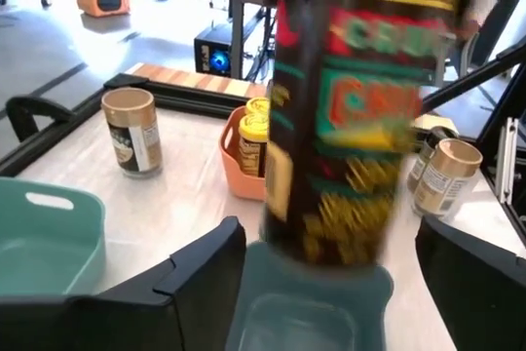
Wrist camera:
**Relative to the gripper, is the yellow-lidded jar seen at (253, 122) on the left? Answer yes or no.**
Yes.

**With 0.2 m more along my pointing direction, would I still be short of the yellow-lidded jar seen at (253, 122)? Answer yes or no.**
Yes.

